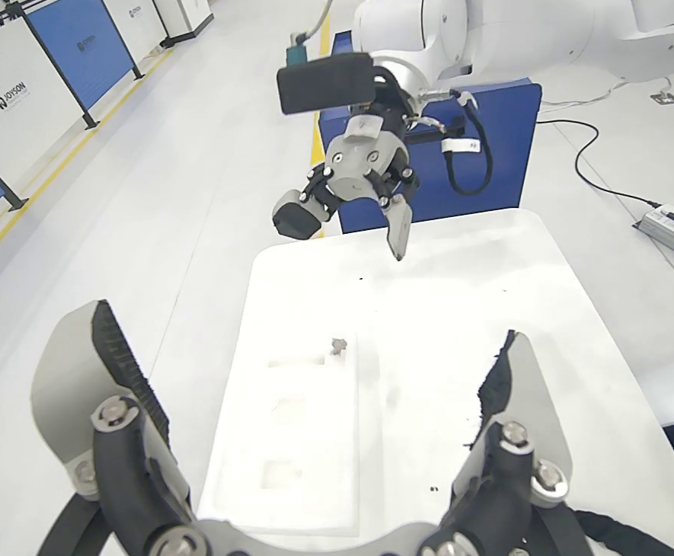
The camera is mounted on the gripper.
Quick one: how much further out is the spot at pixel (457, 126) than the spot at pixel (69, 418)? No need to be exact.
634 mm
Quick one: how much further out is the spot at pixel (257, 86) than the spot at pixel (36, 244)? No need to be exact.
1100 mm
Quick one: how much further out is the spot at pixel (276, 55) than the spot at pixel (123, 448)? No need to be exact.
3832 mm
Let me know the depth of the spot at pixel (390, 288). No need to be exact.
685 mm
